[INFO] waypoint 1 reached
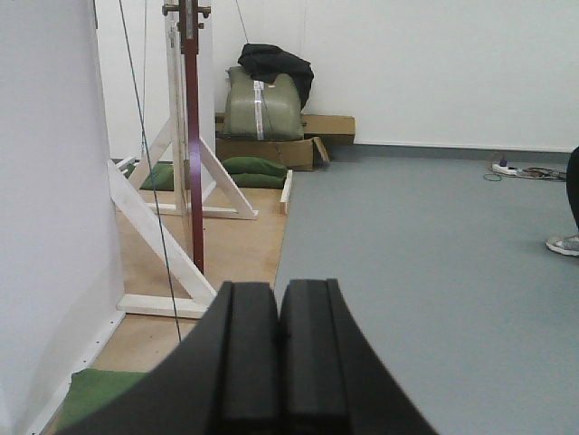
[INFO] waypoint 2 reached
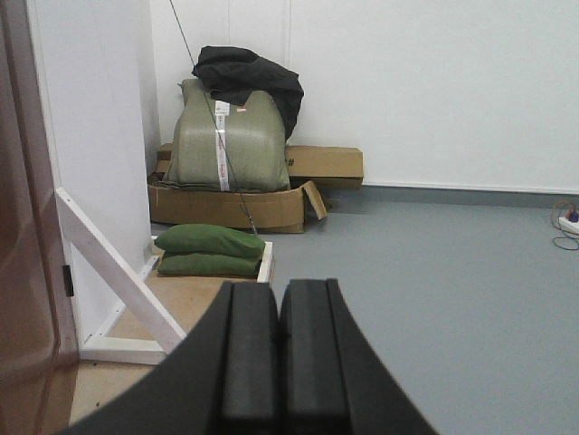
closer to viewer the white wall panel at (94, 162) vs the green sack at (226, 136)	The white wall panel
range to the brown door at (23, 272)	0.91 meters
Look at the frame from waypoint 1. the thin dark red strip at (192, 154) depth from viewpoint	1.54 meters
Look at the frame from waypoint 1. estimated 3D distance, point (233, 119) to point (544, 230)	2.12 meters
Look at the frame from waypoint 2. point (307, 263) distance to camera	2.10 meters
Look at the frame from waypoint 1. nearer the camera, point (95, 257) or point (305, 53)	Point (95, 257)
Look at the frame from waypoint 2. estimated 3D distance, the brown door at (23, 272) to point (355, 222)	1.90 meters
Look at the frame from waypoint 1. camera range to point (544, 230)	2.49 meters
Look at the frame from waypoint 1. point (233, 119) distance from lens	3.32 meters
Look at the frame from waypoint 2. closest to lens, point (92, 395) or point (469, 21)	Point (92, 395)
